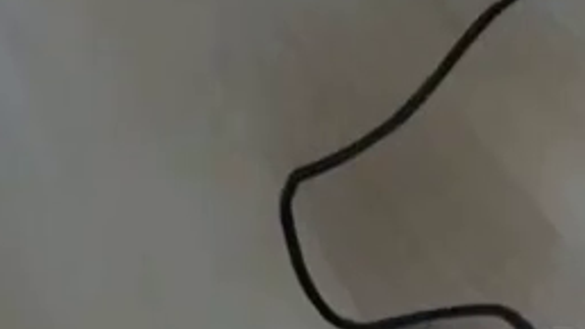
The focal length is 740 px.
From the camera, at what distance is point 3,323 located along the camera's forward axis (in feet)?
0.591

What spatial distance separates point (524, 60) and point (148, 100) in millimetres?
95

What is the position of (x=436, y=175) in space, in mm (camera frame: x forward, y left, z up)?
(164, -32, -2)

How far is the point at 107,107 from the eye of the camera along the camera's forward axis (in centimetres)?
20.5

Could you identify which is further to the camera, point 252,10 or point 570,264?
point 252,10

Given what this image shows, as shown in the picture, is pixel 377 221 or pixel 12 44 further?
pixel 12 44

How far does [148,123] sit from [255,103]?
2.8 centimetres

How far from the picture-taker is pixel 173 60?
8.15 inches

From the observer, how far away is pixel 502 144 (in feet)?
0.533

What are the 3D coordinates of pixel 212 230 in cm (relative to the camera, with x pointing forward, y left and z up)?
(17.6, 1.7, -1.5)

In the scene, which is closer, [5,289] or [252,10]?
[5,289]

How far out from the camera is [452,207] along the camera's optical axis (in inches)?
6.23

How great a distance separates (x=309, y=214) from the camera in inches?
6.67

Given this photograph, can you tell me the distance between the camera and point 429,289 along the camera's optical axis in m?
0.150

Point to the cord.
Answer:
(447, 314)

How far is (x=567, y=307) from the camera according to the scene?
0.453ft

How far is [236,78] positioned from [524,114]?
74mm
